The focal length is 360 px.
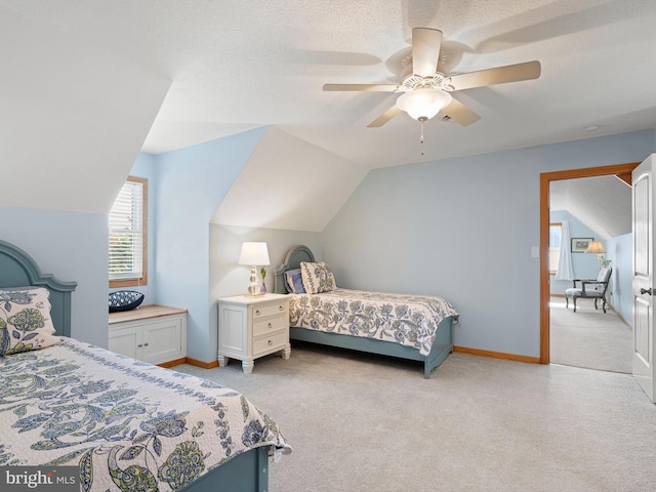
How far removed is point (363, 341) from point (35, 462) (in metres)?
3.24

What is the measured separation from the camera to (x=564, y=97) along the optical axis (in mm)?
2812

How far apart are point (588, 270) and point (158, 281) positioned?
969cm

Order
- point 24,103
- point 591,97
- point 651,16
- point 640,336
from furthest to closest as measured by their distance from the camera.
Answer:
point 640,336 → point 591,97 → point 24,103 → point 651,16

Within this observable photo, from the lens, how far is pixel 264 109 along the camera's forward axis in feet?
9.86

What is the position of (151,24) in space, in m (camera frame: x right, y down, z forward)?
(-0.91, -1.14, 1.85)

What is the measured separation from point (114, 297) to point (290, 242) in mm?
2252

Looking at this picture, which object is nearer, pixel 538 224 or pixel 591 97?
pixel 591 97

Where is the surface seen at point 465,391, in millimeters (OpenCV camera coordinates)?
(1241, 1305, 3242)

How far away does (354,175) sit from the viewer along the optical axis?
515cm

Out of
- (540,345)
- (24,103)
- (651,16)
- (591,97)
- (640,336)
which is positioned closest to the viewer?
(651,16)

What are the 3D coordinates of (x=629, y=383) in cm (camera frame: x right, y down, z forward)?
(287, 131, 343)

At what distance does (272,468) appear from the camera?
6.85ft

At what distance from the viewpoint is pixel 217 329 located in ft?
13.0

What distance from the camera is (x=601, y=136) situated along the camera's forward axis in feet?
12.5

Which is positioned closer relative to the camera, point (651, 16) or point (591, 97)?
point (651, 16)

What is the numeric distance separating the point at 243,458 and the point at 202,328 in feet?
8.55

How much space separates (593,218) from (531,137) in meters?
5.15

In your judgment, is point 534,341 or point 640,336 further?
point 534,341

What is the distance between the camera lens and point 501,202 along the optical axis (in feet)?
14.2

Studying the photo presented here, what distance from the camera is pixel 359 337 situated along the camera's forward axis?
13.2 feet

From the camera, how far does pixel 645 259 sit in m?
3.22

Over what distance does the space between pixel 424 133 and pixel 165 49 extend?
8.36 feet
